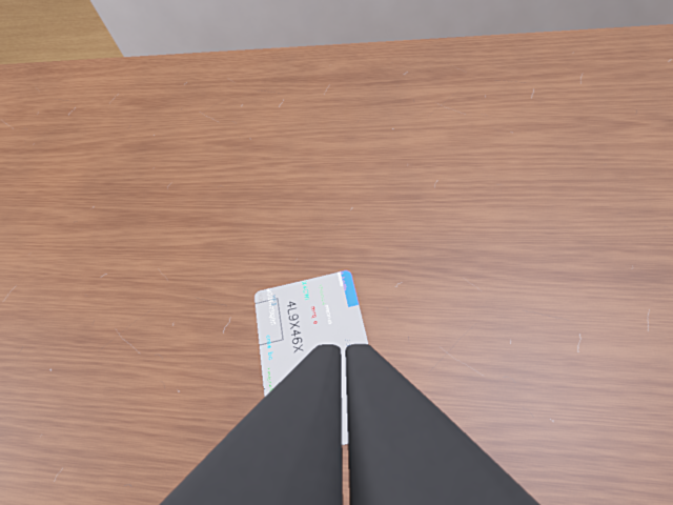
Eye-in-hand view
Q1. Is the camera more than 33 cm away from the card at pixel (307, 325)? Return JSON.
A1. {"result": false}

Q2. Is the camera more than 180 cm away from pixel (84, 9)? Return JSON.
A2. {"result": true}

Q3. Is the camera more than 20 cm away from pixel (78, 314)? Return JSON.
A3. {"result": true}

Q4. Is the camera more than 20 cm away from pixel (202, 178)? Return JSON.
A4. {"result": true}

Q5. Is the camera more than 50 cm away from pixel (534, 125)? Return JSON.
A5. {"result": false}

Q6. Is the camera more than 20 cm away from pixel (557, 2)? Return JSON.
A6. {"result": true}

